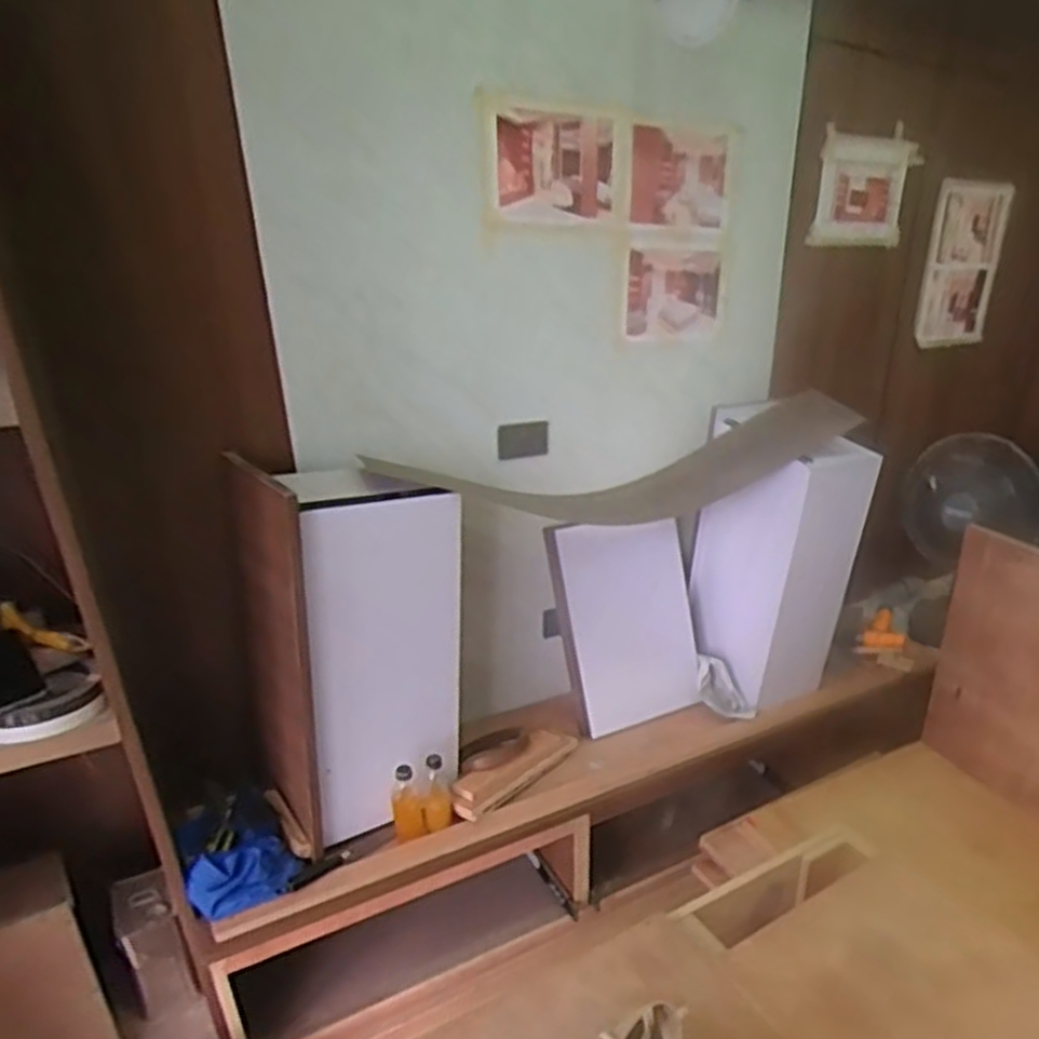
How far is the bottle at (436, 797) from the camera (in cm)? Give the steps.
Edge pixels: (433, 752), (440, 831)
Actual span ~ 15.9 cm
Span in the image = sqrt((440 - 433)**2 + (831 - 752)**2) = 79 px
Focal length ~ 780 px
Distance = focal length * actual span / span in the image = 780 * 15.9 / 79 = 157.0 cm
